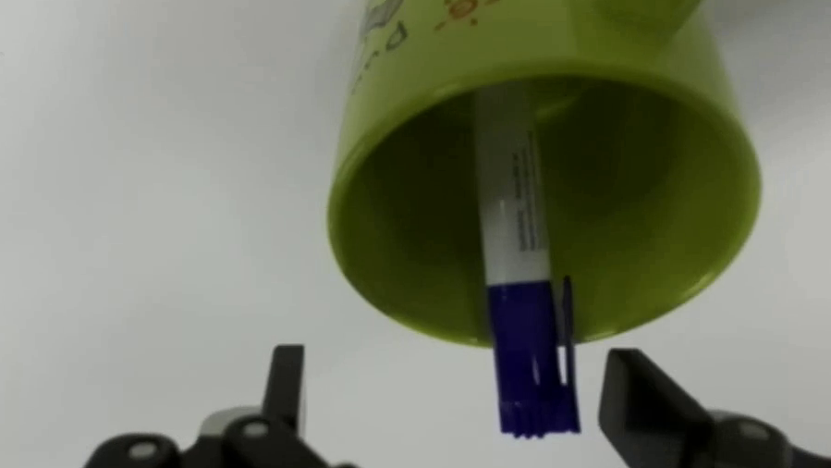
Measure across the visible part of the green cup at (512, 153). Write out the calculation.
Real span ~ 8.1 cm
Opposite edges: (338, 153), (754, 153)
Apparent span = 754 - 338 = 416 px
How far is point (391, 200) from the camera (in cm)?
19.1
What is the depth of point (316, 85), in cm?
23.4
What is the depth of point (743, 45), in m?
0.208
